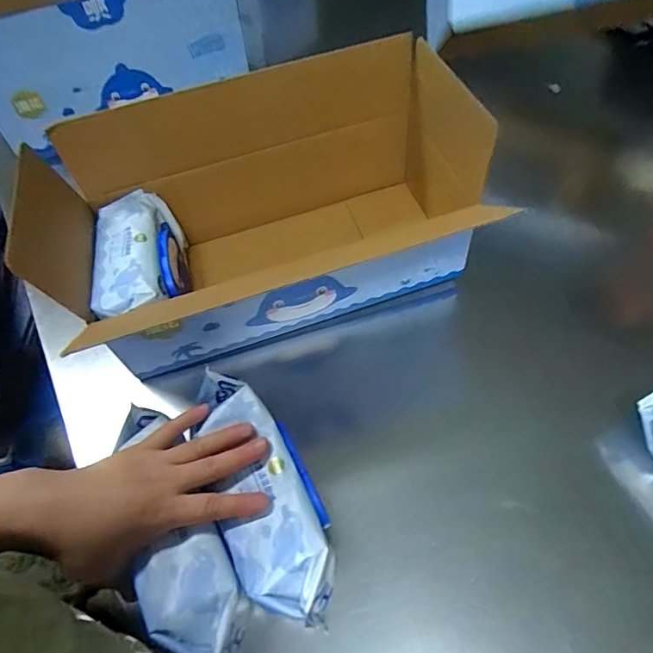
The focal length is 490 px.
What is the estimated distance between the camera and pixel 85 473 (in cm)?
36.7

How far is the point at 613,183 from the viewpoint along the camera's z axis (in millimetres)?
1005

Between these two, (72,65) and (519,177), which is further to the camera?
(519,177)

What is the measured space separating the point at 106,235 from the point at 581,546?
57.9cm

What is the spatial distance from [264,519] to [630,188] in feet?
3.276

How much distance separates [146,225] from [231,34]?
48.2cm

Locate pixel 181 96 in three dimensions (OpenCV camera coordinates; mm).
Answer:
(-155, -246, 521)

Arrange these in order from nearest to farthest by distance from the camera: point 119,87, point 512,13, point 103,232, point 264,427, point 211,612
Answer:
point 211,612
point 264,427
point 103,232
point 512,13
point 119,87

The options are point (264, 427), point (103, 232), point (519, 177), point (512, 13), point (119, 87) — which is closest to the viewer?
point (264, 427)

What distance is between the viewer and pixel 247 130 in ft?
1.883

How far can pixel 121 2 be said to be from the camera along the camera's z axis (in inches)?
28.50

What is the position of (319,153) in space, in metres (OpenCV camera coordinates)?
(-0.010, -0.226, 0.638)

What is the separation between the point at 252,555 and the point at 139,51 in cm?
81.6

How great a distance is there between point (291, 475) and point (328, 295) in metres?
0.226

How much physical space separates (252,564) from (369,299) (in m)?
0.326

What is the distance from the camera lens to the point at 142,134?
0.535 metres

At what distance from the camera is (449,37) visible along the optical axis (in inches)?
29.04

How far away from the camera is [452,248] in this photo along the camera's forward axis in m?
0.553

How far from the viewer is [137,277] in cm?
50.4

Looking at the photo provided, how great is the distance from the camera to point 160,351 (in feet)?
1.789

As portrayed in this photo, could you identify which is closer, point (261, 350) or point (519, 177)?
point (261, 350)

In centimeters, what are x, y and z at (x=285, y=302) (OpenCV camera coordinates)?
(-4.5, -2.6, 53.8)

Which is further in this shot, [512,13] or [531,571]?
[512,13]
